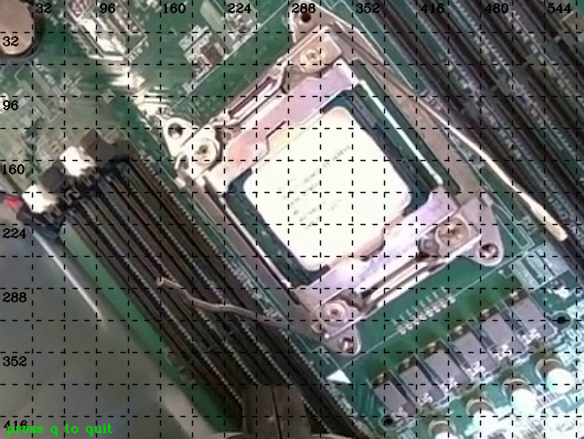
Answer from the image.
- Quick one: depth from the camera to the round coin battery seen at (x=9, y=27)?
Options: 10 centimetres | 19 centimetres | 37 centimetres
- 19 centimetres
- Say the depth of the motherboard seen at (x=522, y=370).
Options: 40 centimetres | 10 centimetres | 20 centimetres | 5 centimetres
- 20 centimetres
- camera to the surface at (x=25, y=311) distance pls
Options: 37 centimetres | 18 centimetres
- 18 centimetres
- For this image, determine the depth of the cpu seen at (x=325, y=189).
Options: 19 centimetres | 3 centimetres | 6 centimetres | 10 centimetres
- 19 centimetres
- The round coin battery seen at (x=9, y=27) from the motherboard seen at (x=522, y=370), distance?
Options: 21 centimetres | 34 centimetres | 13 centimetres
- 21 centimetres
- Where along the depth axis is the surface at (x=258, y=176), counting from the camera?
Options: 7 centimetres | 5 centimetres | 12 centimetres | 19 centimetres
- 19 centimetres
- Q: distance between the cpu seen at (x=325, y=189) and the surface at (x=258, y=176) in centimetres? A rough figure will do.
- 2 centimetres
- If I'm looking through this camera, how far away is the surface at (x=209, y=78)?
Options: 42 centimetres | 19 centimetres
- 19 centimetres
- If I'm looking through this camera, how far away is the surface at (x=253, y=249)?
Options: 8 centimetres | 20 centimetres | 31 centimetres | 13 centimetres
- 20 centimetres
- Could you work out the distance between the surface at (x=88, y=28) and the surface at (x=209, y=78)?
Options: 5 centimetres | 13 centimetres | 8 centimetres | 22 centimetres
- 5 centimetres
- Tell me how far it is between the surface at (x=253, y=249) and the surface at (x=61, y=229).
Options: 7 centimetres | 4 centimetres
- 7 centimetres
